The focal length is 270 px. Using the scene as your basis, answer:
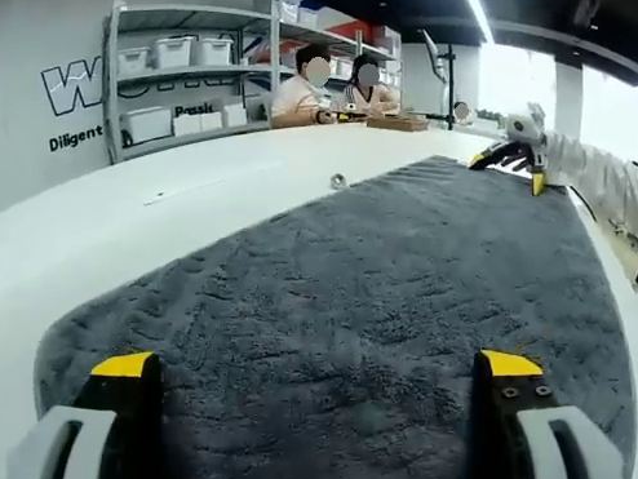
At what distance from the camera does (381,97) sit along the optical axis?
73.41 inches

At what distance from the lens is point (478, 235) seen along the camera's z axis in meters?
0.225

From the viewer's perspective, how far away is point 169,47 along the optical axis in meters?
1.413

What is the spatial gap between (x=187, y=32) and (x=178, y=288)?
3.003 meters

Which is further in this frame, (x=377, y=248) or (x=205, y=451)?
(x=377, y=248)

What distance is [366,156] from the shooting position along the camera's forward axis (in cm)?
53.7

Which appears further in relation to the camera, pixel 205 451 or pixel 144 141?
pixel 144 141

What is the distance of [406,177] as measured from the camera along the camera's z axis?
1.299 feet

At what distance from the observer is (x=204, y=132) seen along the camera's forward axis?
207.3 centimetres

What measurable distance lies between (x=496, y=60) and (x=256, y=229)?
21.688 feet

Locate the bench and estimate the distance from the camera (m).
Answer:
[154,207], 0.302 m

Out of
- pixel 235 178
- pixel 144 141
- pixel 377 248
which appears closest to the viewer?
pixel 377 248

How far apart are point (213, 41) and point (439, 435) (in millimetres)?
2485

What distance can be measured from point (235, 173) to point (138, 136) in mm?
1959

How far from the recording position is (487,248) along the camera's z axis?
20.4 centimetres

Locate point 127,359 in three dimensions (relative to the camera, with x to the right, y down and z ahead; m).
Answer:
(-0.079, 0.050, 0.084)

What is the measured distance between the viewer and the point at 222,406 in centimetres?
9.1

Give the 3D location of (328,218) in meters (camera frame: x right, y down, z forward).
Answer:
(0.009, -0.019, 0.254)
